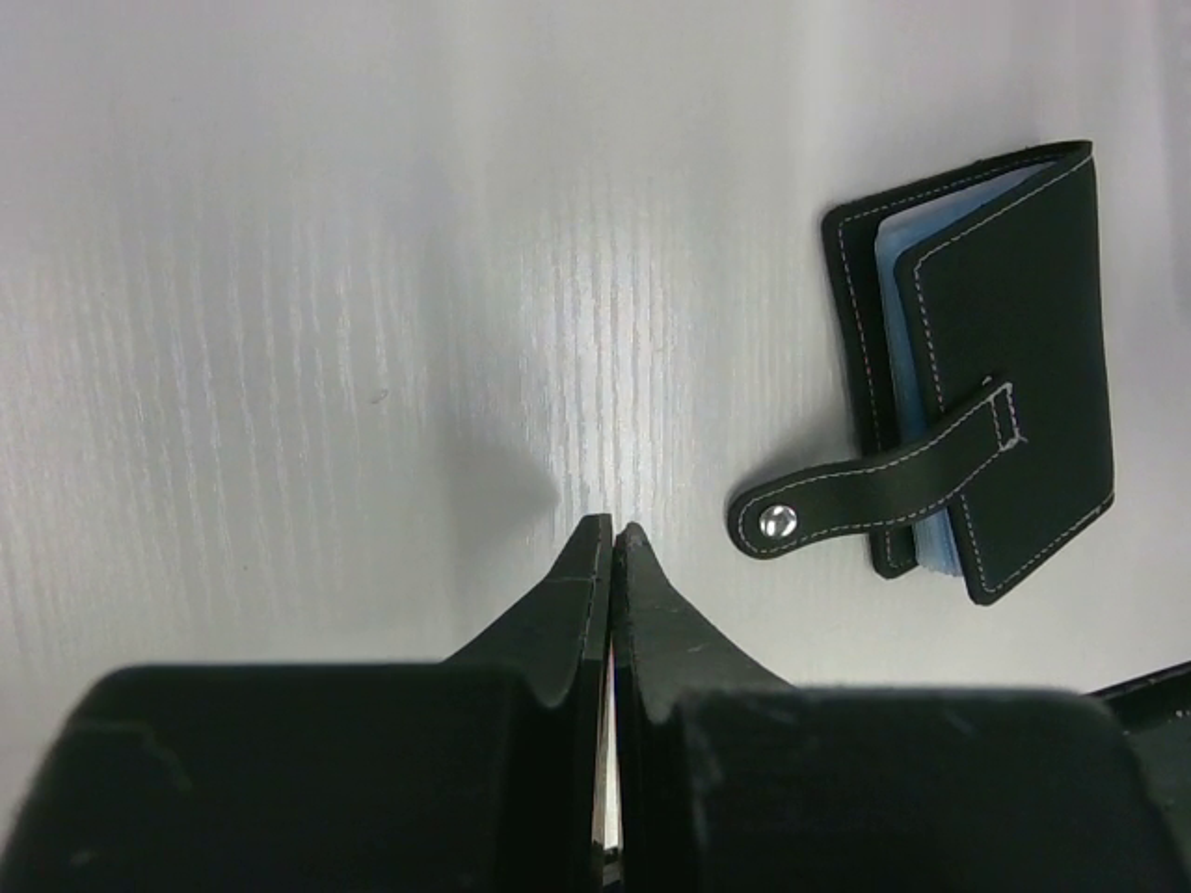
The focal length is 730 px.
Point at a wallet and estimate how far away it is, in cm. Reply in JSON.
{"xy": [964, 270], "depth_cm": 17.2}
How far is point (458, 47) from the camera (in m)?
0.137
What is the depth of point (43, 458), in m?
0.126
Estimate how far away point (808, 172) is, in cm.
17.2
